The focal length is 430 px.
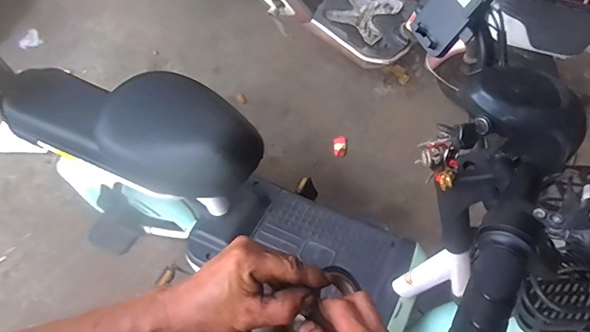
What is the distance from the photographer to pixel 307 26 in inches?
55.66

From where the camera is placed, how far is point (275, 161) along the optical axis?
4.822 ft

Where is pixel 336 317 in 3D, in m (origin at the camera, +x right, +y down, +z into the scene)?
(0.036, 0.126, 0.363)

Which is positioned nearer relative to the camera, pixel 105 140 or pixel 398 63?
pixel 105 140

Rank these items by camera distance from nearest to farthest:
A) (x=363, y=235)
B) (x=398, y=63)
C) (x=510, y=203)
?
(x=510, y=203)
(x=363, y=235)
(x=398, y=63)

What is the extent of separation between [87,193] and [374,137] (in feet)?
2.748

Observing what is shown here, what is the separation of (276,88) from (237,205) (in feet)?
1.748

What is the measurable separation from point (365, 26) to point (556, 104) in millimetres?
940

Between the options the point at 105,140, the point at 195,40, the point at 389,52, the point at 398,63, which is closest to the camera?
the point at 105,140

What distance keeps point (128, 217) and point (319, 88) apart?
70.4 cm

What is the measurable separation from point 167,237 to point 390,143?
734 mm

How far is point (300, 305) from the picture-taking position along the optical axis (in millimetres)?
365

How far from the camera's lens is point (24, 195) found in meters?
1.512

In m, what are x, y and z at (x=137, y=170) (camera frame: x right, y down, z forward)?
(-0.334, 0.009, 1.017)

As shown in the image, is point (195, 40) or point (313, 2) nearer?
point (313, 2)

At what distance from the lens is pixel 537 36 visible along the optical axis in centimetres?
87.0

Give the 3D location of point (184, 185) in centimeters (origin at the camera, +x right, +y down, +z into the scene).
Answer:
(-25.4, 4.7, 109.8)

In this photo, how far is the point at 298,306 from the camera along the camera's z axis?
1.190 feet

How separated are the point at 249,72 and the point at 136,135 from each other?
0.681 metres

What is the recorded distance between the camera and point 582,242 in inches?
11.72

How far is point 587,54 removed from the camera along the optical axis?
4.641 ft

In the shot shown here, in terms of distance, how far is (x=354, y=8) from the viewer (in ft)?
4.302

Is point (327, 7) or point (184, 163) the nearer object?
point (184, 163)
